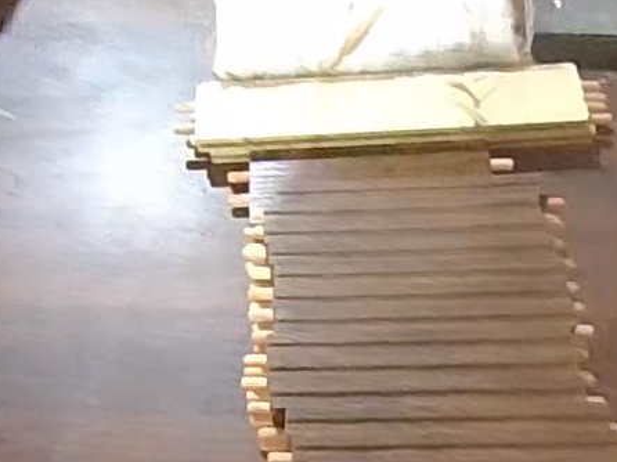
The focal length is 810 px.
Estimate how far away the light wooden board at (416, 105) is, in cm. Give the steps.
Endpoints: (193, 120), (584, 100)
Real span: about 29.1 cm
Span in the image = sqrt((584 - 193)^2 + (120 - 100)^2) = 392 px
Depth = focal length * real span / span in the image = 810 * 29.1 / 392 = 60.1 cm
